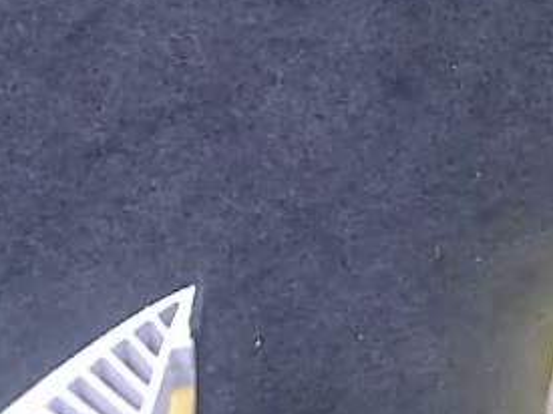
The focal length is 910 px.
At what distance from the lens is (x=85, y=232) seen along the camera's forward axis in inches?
6.41

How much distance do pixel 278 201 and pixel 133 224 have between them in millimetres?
27

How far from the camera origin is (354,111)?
0.180 metres

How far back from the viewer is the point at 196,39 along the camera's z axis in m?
0.179

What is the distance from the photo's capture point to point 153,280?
0.163 metres

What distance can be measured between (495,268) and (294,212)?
0.132 ft

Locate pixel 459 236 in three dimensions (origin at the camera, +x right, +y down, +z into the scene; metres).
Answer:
(0.035, 0.006, 0.175)

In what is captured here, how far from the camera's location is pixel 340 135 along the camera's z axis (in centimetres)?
17.8

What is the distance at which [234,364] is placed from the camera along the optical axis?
160 mm

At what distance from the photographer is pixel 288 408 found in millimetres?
159

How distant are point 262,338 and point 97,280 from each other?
3.1cm

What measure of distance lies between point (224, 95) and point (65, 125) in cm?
3.0

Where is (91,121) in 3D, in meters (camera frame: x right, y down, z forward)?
(-0.034, -0.016, 0.170)

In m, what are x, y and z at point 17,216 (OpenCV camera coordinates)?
(-0.045, 0.002, 0.162)

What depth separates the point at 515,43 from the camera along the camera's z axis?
193 mm

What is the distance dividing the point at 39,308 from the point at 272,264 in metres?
0.041

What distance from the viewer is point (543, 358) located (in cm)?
17.0

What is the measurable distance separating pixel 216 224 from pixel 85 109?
0.032 meters
